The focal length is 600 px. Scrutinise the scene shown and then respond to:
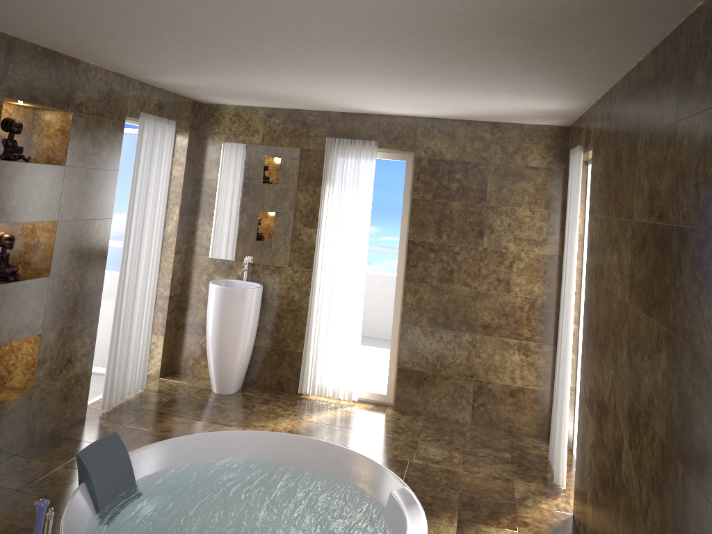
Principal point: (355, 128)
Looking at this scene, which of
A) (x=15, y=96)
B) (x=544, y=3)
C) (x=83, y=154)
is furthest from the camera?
(x=83, y=154)

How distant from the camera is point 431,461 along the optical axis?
415 centimetres

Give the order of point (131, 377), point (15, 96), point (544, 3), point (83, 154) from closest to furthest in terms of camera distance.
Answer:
point (544, 3) → point (15, 96) → point (83, 154) → point (131, 377)

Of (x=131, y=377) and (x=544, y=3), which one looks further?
(x=131, y=377)

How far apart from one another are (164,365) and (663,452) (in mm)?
4475

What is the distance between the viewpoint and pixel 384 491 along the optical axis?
3403 mm

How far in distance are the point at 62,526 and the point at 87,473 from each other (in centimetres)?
40

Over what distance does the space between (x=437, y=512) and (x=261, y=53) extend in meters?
2.66

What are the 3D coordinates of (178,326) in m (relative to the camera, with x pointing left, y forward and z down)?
(1.64, 5.54, 1.82)

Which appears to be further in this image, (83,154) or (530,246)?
(530,246)

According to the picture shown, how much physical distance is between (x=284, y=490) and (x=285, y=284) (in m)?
2.09

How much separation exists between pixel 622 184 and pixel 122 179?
432 centimetres

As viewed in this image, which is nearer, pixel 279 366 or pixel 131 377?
pixel 131 377

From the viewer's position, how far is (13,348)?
3.87m

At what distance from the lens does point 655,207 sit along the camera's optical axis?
7.55ft

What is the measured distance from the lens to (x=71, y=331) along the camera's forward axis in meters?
4.12

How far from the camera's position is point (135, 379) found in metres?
4.83

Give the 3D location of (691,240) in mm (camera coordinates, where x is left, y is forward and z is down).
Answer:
(-1046, 1874, 350)

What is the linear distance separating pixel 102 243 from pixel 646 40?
380 cm

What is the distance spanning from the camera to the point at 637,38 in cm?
237

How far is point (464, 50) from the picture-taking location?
111 inches

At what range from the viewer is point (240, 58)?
349 centimetres

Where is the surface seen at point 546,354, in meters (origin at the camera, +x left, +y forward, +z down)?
(-1.54, 4.85, 1.82)
